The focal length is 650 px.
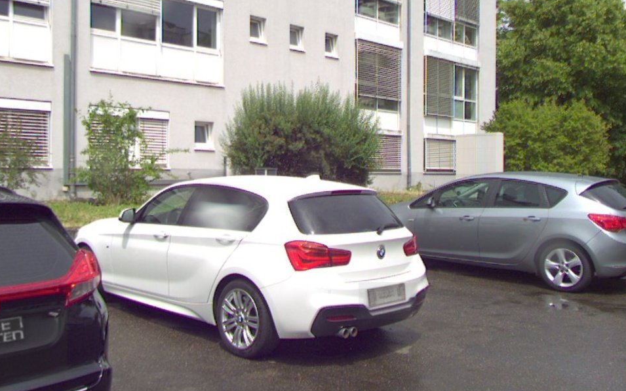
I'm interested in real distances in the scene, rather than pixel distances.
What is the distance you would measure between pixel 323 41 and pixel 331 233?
16524mm

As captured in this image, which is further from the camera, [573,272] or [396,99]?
[396,99]

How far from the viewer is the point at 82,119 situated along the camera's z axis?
14.4m

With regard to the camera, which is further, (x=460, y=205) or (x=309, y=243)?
(x=460, y=205)

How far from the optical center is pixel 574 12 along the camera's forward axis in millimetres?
35892

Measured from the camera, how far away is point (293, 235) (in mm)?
5144

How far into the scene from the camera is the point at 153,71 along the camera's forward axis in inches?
632

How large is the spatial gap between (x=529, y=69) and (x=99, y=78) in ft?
100

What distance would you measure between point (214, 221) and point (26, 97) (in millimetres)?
9510

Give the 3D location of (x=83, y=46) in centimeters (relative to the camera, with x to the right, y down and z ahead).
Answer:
(-528, -331, 1436)

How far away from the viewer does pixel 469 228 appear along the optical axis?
969 cm

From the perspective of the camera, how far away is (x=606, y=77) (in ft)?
120

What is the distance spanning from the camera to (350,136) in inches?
542

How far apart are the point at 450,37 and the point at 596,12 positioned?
12.3 meters

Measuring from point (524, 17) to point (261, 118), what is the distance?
29.2 meters

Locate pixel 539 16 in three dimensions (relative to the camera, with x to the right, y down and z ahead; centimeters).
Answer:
(1224, -953, 3746)

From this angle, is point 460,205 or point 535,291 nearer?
point 535,291

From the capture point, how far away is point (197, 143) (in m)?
17.3

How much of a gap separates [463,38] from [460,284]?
2095cm

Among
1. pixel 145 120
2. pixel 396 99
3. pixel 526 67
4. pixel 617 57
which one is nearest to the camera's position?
pixel 145 120

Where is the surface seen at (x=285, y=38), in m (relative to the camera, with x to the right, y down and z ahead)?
(-0.86, -4.54, 19.53)

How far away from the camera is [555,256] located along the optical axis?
8982 millimetres

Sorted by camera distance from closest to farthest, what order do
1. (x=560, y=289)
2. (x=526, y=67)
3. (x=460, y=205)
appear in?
(x=560, y=289), (x=460, y=205), (x=526, y=67)
